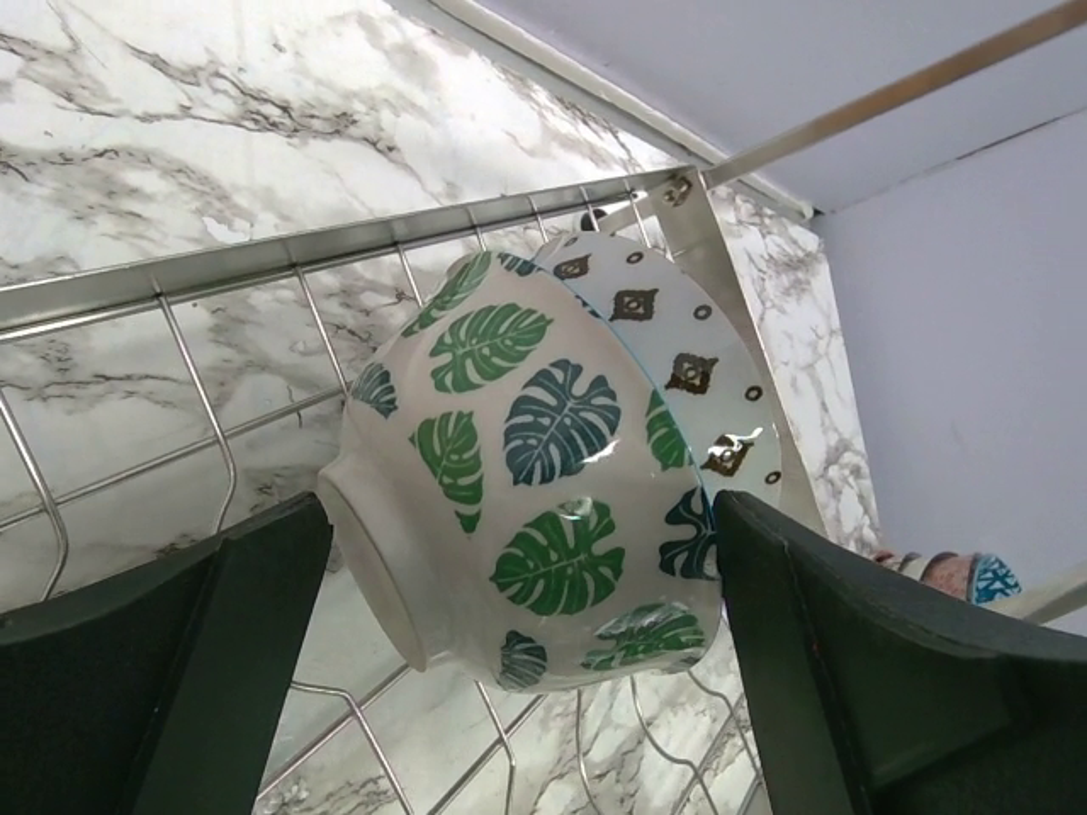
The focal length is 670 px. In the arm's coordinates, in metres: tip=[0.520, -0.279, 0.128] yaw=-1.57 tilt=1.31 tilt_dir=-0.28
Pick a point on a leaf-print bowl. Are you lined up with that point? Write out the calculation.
Leaf-print bowl: at (512, 488)
Where the gripper would land if it went straight down: (517, 499)
Error right in the image ~ -0.011 m
Error up in the image ~ -0.001 m
Image right, in the arm's axes = (cos(yaw), sin(yaw)) = (cos(-1.57), sin(-1.57)) = (0.001, -1.000)
Image up, in the arm's axes = (-sin(yaw), cos(yaw)) = (1.000, 0.001)
Move = error right * image right + error up * image up = -0.011 * (0.001, -1.000) + (-0.001) * (1.000, 0.001) = (-0.001, 0.011) m
Goal = tip + move = (0.520, -0.279) + (-0.001, 0.011) = (0.519, -0.268) m
Distance to move = sqrt((-0.001)**2 + 0.011**2) = 0.011 m
Lined up (within 0.02 m)? 0.011 < 0.02, so yes
